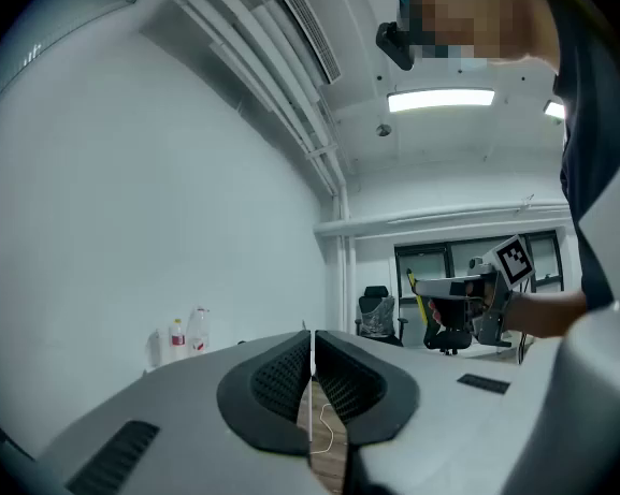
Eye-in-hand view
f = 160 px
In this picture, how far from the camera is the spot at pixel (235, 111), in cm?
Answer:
114.3
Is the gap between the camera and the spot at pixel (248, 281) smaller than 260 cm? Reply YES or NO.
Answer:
YES
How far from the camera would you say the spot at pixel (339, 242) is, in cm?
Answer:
256.4
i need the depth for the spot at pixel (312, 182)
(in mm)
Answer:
2625
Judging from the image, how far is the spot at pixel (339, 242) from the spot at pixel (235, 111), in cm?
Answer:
215.5
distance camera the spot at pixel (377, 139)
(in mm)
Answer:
2194
